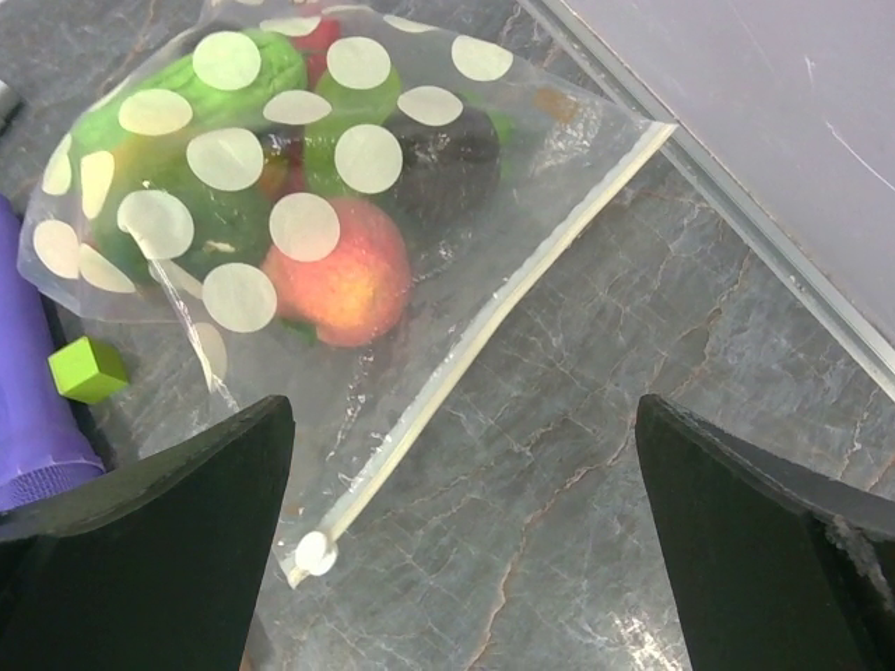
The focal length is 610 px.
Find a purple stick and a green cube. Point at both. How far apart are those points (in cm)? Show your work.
Purple stick: pixel (42, 460), depth ≈ 28.3 cm
Green cube: pixel (87, 366), depth ≈ 31.8 cm
Difference in the image plane ≈ 4.3 cm
Depth difference = 31.8 - 28.3 = 3.5 cm
Straight-line distance = √(difference in the image plane² + depth difference²) = √(4.3² + 3.5²) = 5.5 cm
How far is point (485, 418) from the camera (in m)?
0.30
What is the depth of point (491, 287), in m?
0.31
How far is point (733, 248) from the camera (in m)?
0.31
